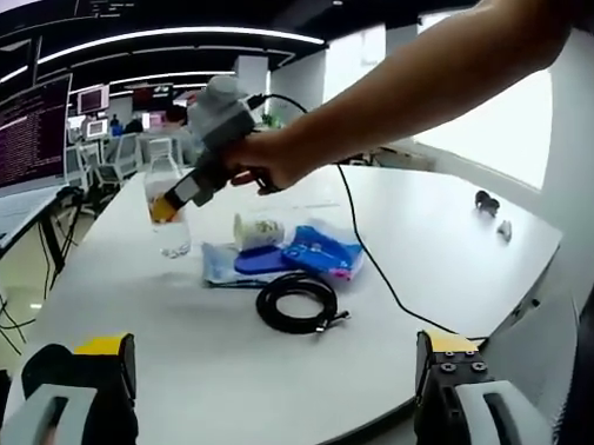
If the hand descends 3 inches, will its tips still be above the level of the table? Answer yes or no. yes
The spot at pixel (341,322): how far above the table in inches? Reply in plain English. It's 0.0 inches up.
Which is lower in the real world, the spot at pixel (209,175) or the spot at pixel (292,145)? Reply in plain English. The spot at pixel (209,175) is lower.
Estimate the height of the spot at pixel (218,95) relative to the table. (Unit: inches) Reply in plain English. Its height is 10.8 inches.
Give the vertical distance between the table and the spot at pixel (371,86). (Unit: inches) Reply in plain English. It's 11.3 inches up.
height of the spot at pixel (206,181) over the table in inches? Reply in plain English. Its height is 7.0 inches.
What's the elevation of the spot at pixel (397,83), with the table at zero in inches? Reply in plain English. Its height is 11.5 inches.
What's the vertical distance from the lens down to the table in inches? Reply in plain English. The camera is at 9.9 inches.
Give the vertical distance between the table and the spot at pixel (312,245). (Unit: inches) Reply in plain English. Its height is 1.5 inches.
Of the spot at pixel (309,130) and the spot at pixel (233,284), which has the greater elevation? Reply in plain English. It's the spot at pixel (309,130).
